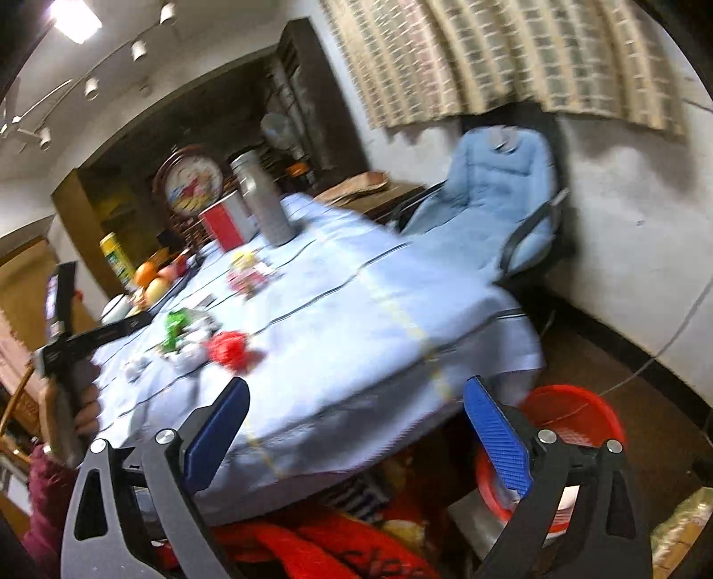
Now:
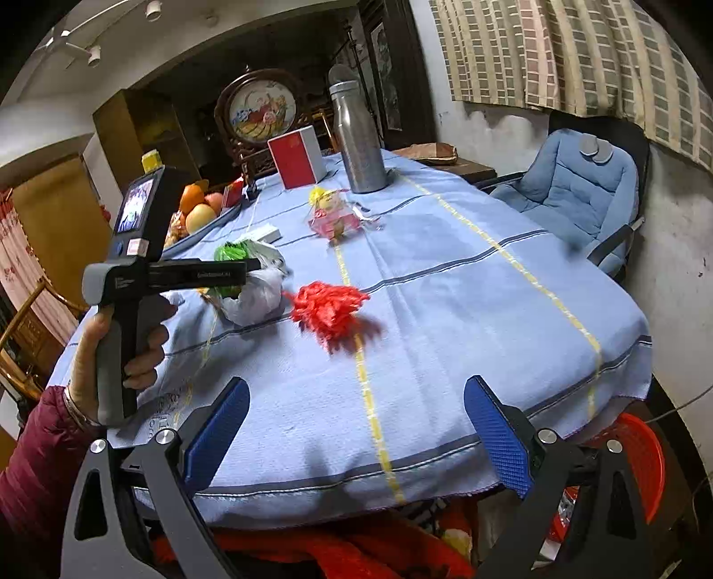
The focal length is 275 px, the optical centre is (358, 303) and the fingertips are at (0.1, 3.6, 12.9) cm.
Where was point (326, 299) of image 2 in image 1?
[220, 342]
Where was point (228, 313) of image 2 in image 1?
[177, 365]
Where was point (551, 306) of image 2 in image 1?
[385, 311]
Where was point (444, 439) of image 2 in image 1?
[287, 422]
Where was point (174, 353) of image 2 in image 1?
[144, 401]
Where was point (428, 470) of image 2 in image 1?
[284, 446]
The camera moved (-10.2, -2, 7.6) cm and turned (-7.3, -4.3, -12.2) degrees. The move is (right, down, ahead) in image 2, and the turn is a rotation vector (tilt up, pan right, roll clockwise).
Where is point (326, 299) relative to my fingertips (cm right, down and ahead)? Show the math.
Same point in image 1: (220, 342)
Lens distortion: too large to triangulate
Depth ≈ 19.9 cm
Right of the camera = (x - centre x) * depth / focal length = (326 - 358) * 19.9 / 275 = -2.3 cm
Down from the camera = (y - centre y) * depth / focal length = (299 - 303) * 19.9 / 275 = -0.3 cm
Offset = (right, down, depth) - fingertips = (-2.3, -0.3, 19.9) - (0.1, 3.6, 12.9) = (-2.4, -3.9, 7.0) cm
Between the fingers? no
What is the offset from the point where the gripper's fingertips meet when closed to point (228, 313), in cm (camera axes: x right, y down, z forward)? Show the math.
Same point in image 1: (177, 365)
Lens distortion: too large to triangulate
Depth ≈ 24.0 cm
Right of the camera ≈ -12.3 cm
Down from the camera ≈ 1.0 cm
Offset = (right, down, depth) - fingertips = (-12.3, 1.0, 24.0) - (0.1, 3.6, 12.9) = (-12.4, -2.6, 11.1) cm
Between the fingers? no
